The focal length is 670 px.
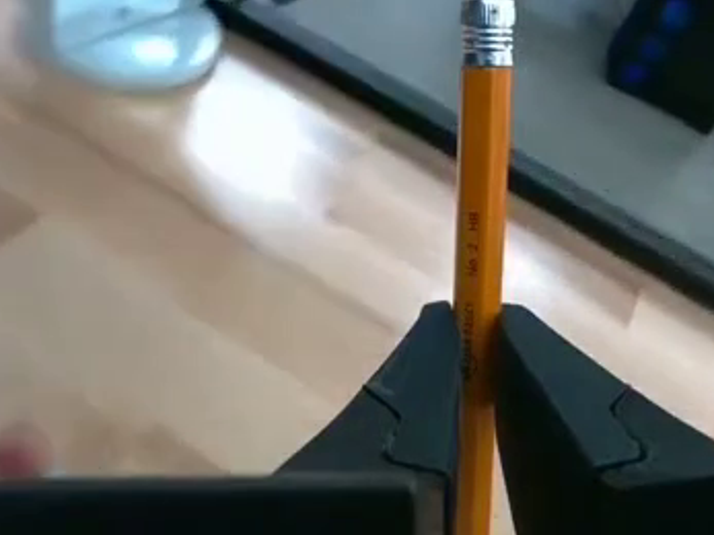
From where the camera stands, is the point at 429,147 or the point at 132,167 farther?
the point at 429,147

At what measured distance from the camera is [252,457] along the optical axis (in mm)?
244

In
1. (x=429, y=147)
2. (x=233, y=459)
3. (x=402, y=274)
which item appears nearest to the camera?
(x=233, y=459)

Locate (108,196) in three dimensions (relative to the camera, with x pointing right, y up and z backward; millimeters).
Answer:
(-110, 32, -308)

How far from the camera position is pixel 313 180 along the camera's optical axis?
13.83 inches

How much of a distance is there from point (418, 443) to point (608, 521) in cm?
1.8

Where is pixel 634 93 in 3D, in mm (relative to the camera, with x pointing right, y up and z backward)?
(1054, 660, -2416)

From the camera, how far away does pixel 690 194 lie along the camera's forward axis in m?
2.13

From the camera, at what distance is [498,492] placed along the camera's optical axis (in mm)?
257

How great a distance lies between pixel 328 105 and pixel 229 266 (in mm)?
143

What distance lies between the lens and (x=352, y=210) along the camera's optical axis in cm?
34.4

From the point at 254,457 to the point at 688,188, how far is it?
2.25m

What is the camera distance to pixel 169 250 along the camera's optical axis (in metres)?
0.30

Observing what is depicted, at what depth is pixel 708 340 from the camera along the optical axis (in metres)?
0.35

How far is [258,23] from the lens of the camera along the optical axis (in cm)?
41.3

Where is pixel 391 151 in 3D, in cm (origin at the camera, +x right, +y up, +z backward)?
(2.1, 6.8, -38.6)

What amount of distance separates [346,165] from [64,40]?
160 mm

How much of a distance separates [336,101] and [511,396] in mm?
337

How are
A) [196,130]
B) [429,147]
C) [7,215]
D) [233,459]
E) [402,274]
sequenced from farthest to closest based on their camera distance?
1. [429,147]
2. [196,130]
3. [402,274]
4. [7,215]
5. [233,459]

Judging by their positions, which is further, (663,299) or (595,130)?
(595,130)

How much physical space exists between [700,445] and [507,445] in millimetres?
35

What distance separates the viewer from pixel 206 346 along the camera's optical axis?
270mm

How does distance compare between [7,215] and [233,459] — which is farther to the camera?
[7,215]
